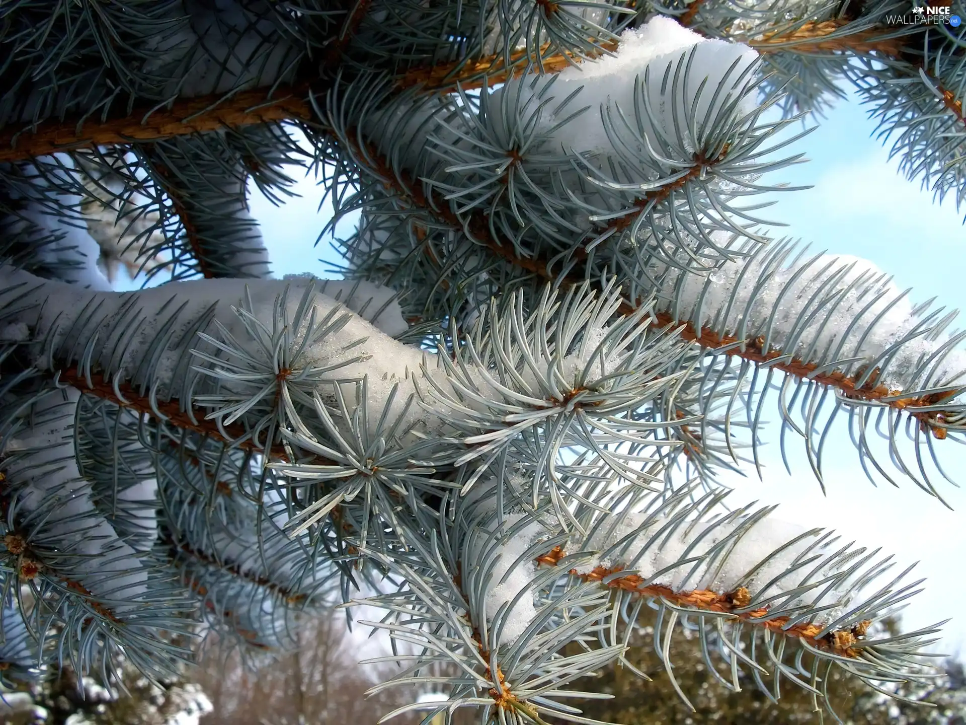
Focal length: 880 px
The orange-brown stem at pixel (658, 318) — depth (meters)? 0.243 meters
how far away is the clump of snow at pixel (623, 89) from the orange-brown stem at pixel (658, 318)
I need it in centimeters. 6.2 centimeters
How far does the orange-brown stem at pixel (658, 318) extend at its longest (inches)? 7.0 inches
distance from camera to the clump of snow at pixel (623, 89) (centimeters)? 22.2 centimeters
